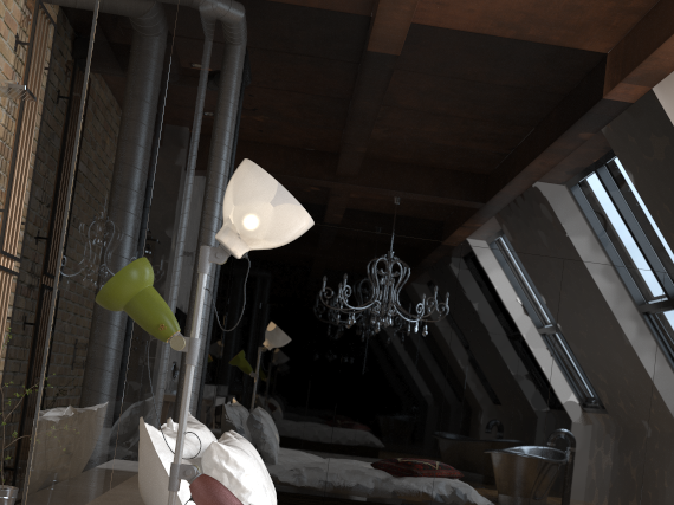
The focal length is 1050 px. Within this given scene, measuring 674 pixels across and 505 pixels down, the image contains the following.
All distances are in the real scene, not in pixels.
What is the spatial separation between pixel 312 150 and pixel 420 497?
7.40 ft

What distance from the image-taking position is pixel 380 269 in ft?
21.5

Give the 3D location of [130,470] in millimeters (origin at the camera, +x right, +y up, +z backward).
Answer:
(-902, -952, -4574)

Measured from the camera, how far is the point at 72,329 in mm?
3002

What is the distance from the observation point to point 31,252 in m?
6.45

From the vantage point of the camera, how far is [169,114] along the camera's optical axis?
14.6 ft

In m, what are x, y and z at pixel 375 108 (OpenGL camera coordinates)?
(0.24, 0.90, -6.68)

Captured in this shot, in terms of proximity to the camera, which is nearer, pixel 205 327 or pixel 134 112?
pixel 134 112

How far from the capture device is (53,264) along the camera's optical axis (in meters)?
6.45

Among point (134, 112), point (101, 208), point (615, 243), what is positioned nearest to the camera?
point (101, 208)

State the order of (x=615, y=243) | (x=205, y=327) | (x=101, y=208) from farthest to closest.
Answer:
(x=615, y=243) → (x=205, y=327) → (x=101, y=208)

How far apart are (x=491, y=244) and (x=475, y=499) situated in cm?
160

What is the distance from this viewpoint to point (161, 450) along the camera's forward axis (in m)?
3.25

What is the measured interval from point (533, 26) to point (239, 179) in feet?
13.6

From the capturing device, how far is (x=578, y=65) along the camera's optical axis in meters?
6.78

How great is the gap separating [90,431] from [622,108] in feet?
14.7

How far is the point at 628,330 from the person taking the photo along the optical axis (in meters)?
6.58

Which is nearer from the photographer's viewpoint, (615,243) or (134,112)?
(134,112)

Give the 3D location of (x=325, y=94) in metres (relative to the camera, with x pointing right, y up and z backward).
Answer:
(-0.07, 0.99, -6.67)

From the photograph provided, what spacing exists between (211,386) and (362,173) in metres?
1.62

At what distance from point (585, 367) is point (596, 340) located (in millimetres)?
186

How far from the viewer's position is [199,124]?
18.4ft

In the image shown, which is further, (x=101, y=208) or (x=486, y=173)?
(x=486, y=173)
